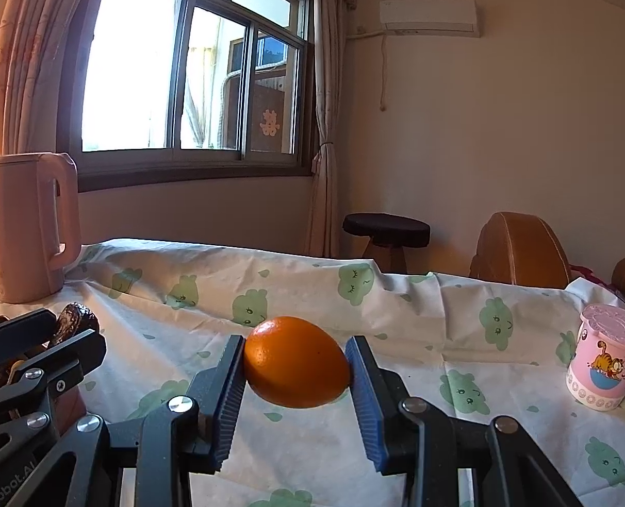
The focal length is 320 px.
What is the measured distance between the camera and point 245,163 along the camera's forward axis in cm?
179.6

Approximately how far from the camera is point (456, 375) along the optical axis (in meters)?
0.27

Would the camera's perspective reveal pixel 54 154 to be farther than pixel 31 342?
Yes

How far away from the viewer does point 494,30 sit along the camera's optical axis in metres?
1.68

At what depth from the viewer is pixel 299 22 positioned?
6.681 feet

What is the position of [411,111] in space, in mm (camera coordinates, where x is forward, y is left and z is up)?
(2196, -779, 1103)

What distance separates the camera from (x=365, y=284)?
1.188 feet

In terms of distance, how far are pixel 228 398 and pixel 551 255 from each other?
1.31m

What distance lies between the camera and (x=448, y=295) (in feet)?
1.12

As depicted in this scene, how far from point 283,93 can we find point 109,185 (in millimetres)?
1513

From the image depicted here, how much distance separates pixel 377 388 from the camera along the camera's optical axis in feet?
0.28

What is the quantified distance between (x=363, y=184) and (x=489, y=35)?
1671 millimetres

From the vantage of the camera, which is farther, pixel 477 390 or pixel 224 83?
pixel 224 83

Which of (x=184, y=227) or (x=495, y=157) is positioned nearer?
(x=184, y=227)

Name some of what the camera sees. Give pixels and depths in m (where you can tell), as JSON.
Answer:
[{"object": "dark fruit", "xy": [70, 316], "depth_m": 0.123}, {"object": "pink lidded cup", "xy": [607, 362]}]

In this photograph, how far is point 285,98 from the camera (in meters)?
2.15

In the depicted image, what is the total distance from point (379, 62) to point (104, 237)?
7.663ft

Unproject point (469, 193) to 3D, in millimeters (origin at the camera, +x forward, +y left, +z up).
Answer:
(2125, -1167, 445)
